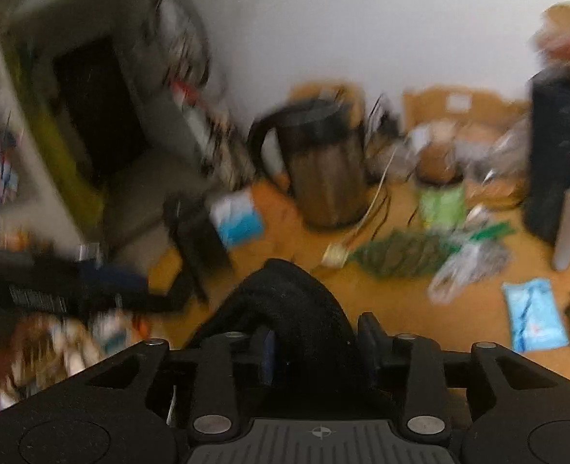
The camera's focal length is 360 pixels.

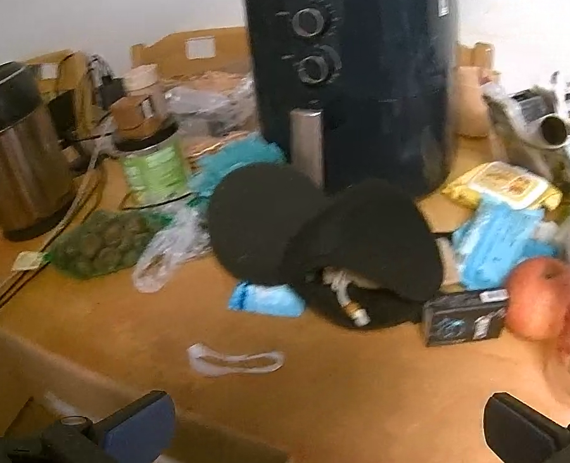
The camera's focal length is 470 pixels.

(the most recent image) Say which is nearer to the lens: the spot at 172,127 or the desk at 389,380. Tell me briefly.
Looks like the desk at 389,380.

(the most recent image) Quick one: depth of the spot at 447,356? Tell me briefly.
386 mm, roughly.

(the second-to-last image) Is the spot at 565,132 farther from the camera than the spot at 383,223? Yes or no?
No.

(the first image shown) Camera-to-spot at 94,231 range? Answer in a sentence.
It's roughly 2427 mm from the lens.

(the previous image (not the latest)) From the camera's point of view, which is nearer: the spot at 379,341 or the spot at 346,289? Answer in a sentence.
The nearer one is the spot at 379,341.

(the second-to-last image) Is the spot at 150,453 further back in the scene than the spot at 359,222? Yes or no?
No.

